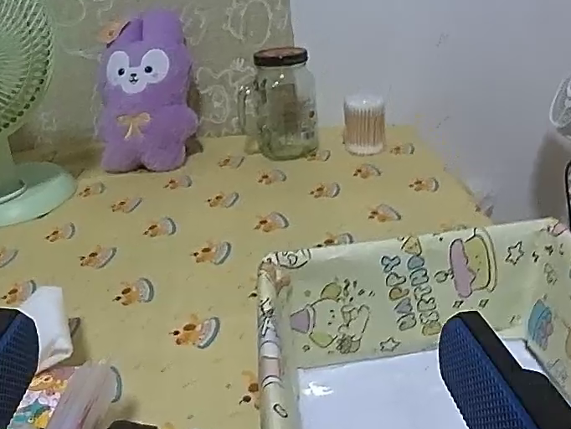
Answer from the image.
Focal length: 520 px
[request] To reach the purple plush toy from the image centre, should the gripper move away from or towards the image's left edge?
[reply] towards
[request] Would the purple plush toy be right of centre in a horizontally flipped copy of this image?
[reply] yes
